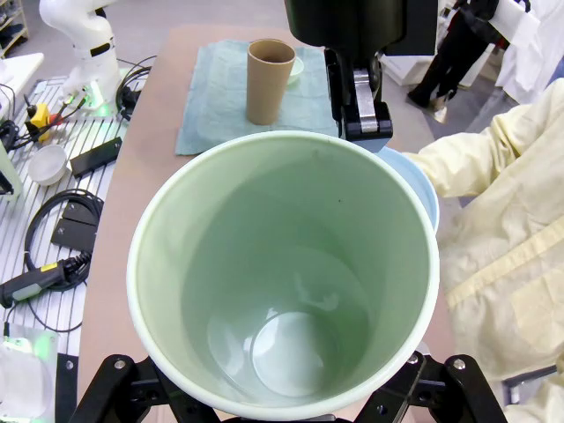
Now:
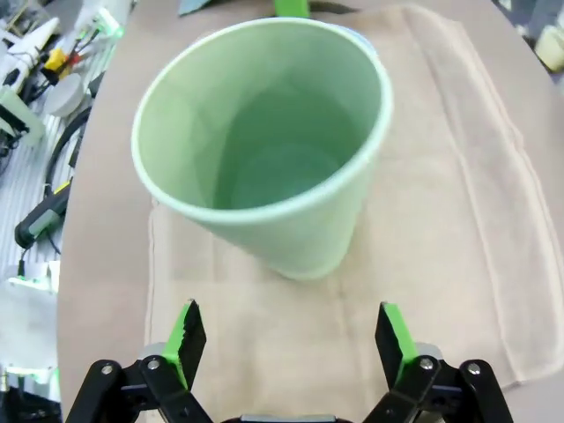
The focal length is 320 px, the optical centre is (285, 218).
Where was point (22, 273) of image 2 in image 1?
[7, 334]
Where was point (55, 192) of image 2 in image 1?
[40, 268]
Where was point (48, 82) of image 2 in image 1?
[30, 137]
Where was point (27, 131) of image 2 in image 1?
[12, 192]
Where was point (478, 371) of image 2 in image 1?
on the gripper
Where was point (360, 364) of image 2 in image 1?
out of view
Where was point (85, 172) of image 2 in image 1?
[98, 288]
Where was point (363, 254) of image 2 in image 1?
hidden
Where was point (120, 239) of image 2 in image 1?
[135, 352]
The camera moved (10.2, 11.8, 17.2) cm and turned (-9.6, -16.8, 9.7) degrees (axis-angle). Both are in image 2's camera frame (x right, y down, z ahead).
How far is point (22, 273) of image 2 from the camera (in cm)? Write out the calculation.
Match in image 1: (7, 334)
Lens distortion: too large to triangulate
Depth ~ 40.7 cm
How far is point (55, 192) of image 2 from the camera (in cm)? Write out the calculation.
Match in image 1: (40, 268)
Lens distortion: too large to triangulate
Depth ~ 45.6 cm
